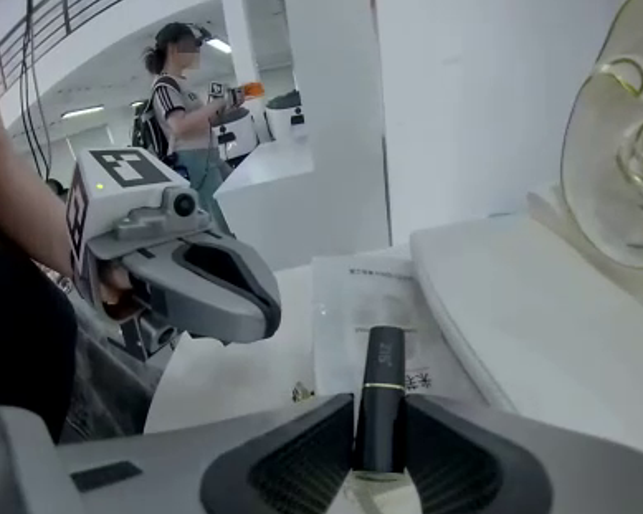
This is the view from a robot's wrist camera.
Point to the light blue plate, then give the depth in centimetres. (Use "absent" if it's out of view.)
absent
